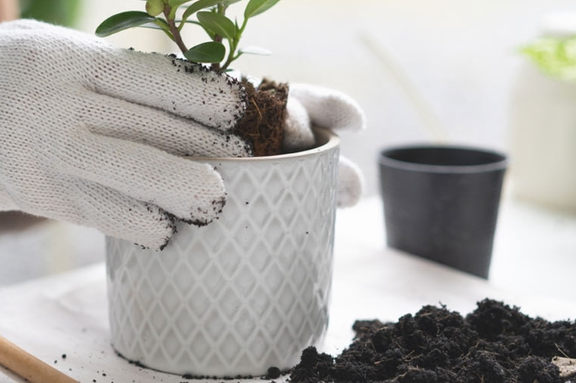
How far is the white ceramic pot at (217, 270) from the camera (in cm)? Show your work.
Endpoints: (222, 158), (222, 378)
Actual span ≈ 14.0 cm
Span in pixels = 378 - 158 = 220 px
Focal length ≈ 750 px
Distance = focal length × actual span / span in pixels = 750 × 14.0 / 220 = 47.7 cm
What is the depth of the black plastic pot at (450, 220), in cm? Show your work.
Endpoints: (458, 145), (458, 271)
Actual span ≈ 11.1 cm
Span in pixels = 271 - 145 = 126 px
Distance = focal length × actual span / span in pixels = 750 × 11.1 / 126 = 66.1 cm
